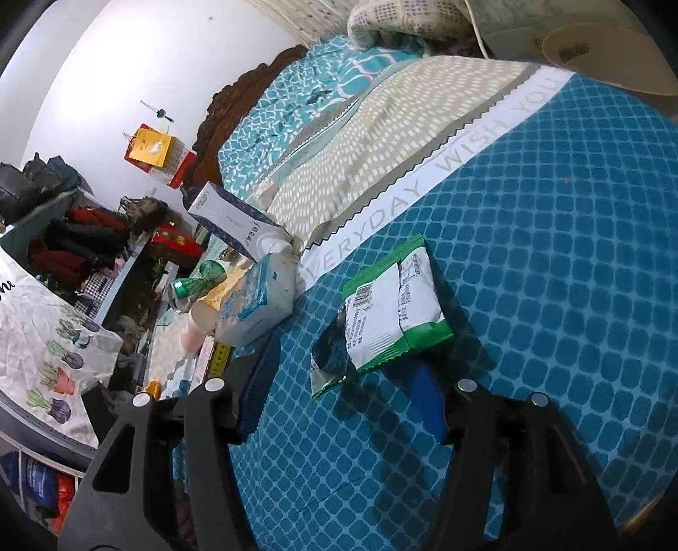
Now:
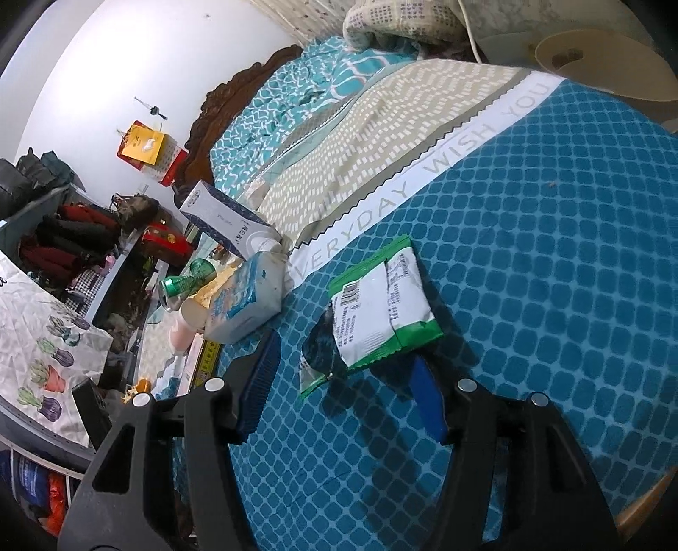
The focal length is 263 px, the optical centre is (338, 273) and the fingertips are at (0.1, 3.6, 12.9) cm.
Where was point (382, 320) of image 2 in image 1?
[391, 321]
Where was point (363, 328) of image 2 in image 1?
[372, 330]
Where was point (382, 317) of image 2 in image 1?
[392, 318]
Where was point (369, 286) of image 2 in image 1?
[382, 287]
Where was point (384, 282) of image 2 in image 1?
[396, 283]
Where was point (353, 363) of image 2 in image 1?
[361, 365]
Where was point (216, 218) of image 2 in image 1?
[225, 219]
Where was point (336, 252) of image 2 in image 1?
[348, 253]
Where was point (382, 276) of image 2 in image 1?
[395, 277]
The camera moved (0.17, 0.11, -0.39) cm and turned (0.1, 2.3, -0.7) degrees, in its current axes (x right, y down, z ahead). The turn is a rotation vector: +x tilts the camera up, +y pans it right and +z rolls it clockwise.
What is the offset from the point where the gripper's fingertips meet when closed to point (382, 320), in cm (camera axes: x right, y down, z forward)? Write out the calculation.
In image 1: (391, 321)
Lens distortion: small
Without the rotation = (391, 321) rotated by (-0.1, -2.3, 0.7) degrees = (380, 322)
Disparity in x = 380 - 382 = -2 px, too small to triangulate
Depth by eye ≈ 12.0 cm
Right of the camera = (x - centre x) × depth / focal length = (382 - 338) × 12.0 / 263 = 2.0 cm
Down from the camera = (y - centre y) × depth / focal length = (320 - 273) × 12.0 / 263 = 2.1 cm
From the fingertips = (right, down, depth) - fingertips = (2.0, 2.1, 12.0) - (0.1, 3.6, 12.9) = (1.9, -1.5, -0.9) cm
Between the fingers? maybe
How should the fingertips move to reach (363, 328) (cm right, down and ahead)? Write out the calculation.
In image 1: (372, 330)
Lens distortion: small
Without the rotation = (372, 330) rotated by (-0.1, -2.3, 0.7) degrees = (361, 331)
Disparity in y = 331 - 328 = 3 px, too small to triangulate
Depth by eye ≈ 12.5 cm
Right of the camera = (x - centre x) × depth / focal length = (363 - 338) × 12.5 / 263 = 1.2 cm
Down from the camera = (y - centre y) × depth / focal length = (328 - 273) × 12.5 / 263 = 2.6 cm
From the fingertips = (right, down, depth) - fingertips = (1.2, 2.6, 12.5) - (0.1, 3.6, 12.9) = (1.1, -1.0, -0.4) cm
Between the fingers? maybe
